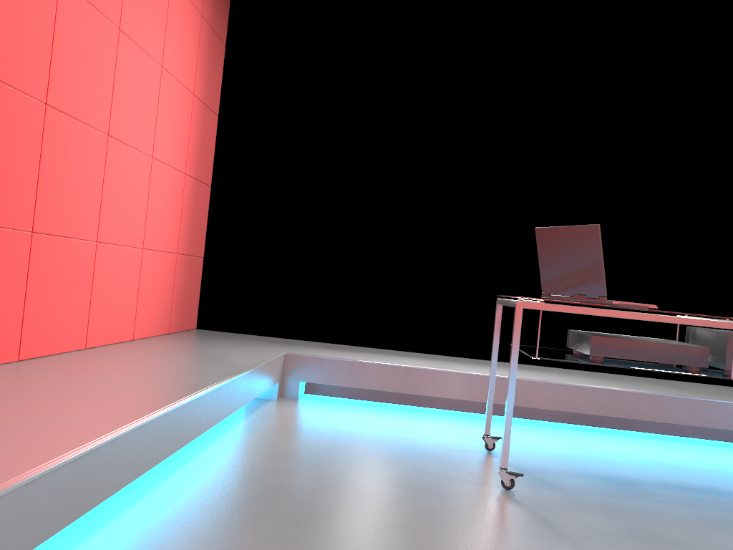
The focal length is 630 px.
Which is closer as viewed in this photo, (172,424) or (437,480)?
(172,424)

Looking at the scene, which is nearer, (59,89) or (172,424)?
(172,424)

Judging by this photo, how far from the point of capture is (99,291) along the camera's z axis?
3.02 metres

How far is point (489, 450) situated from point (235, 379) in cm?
115

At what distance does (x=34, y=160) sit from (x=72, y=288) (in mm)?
610

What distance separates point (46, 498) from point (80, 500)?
5.8 inches

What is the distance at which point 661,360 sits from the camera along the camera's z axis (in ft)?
7.81

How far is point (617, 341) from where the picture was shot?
2.39 meters

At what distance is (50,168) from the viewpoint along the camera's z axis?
8.30ft

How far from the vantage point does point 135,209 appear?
10.9 ft

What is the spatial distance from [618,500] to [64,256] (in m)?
2.39

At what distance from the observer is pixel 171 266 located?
152 inches

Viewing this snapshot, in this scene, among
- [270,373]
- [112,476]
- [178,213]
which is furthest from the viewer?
[178,213]

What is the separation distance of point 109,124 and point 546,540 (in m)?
2.53

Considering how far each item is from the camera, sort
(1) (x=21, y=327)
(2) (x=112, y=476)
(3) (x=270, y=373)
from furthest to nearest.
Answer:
(3) (x=270, y=373) → (1) (x=21, y=327) → (2) (x=112, y=476)

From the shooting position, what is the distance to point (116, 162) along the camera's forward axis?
10.0 ft

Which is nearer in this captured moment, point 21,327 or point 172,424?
point 172,424

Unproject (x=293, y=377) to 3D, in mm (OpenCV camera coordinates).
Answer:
(-408, 577, 3564)

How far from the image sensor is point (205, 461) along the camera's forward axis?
2.24m

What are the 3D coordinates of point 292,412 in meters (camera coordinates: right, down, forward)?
(-0.37, 0.69, 3.19)

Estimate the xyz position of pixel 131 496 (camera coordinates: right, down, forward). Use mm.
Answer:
(-681, 641, 1838)

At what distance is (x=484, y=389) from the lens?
3483mm

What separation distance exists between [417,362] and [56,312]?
198 cm
